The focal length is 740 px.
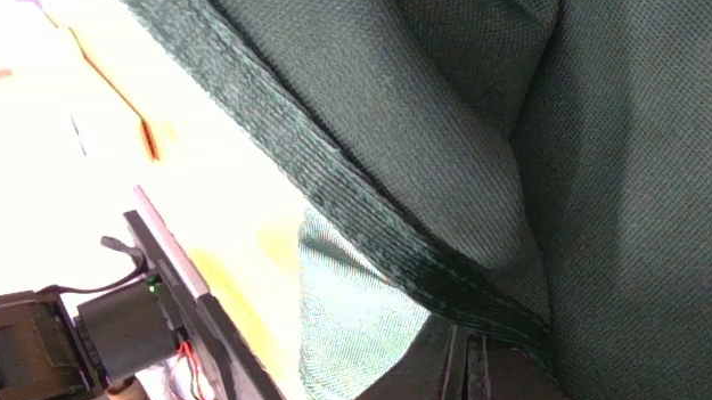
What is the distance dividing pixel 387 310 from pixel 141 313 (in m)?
0.411

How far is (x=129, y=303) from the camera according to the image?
0.540m

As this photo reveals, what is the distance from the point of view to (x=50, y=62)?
21.91 inches

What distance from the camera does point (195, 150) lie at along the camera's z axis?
359mm

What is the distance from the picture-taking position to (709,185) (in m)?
0.086

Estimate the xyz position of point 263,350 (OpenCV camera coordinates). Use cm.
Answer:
(-4.7, 7.9, 39.5)

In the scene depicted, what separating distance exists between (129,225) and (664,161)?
56.9 cm

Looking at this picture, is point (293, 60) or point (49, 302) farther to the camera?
point (49, 302)

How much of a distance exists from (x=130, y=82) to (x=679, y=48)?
394mm

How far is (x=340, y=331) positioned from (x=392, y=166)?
90 millimetres

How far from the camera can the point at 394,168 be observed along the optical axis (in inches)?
3.94

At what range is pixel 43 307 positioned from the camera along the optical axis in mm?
520

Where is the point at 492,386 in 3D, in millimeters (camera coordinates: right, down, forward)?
(18, 24, 94)

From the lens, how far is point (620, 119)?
0.320 ft

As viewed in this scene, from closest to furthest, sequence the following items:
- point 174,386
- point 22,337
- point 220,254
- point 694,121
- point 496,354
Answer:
point 694,121 → point 496,354 → point 220,254 → point 22,337 → point 174,386

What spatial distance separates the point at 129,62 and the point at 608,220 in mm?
356

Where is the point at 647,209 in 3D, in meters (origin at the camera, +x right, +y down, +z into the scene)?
(0.041, 0.001, 0.097)

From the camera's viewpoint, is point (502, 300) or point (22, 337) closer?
point (502, 300)

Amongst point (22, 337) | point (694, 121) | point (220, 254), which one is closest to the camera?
point (694, 121)

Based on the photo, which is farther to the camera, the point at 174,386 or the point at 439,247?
the point at 174,386

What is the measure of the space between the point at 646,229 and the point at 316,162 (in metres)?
0.047

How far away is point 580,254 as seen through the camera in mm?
113

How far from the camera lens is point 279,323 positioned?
34.0 cm
